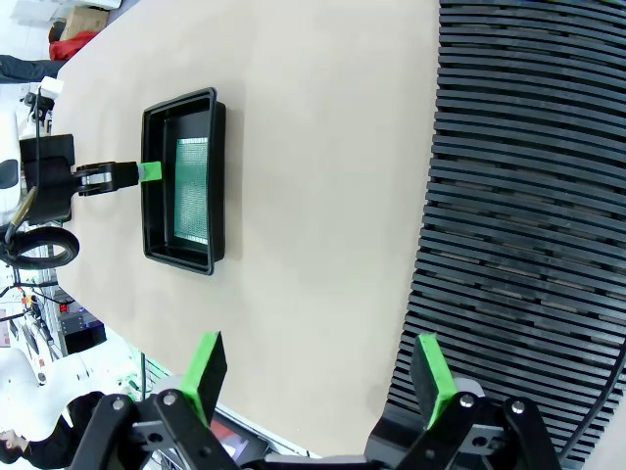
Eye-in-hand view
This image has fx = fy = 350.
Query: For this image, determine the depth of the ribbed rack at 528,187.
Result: About 187 mm.
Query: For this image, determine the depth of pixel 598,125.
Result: About 155 mm.
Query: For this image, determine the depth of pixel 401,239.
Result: About 264 mm.
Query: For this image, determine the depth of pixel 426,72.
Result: About 235 mm.
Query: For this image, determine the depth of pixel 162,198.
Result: About 418 mm.
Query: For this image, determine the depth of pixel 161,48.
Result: About 409 mm.
